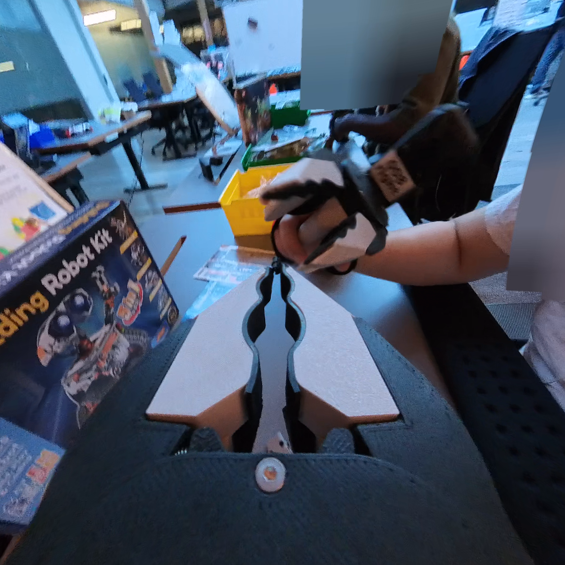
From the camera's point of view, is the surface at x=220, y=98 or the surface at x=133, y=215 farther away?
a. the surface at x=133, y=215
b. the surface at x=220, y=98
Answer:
a
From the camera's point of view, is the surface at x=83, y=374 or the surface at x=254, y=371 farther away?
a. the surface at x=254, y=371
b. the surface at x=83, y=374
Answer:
b
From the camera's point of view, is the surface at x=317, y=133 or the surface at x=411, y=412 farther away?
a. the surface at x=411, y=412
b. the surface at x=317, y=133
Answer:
b
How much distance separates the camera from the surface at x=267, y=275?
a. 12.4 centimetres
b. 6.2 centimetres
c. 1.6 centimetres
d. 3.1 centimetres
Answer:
a
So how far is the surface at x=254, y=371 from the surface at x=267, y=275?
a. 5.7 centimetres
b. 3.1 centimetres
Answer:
a
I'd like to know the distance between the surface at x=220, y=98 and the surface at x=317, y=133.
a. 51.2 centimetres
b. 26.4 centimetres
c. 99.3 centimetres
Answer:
a
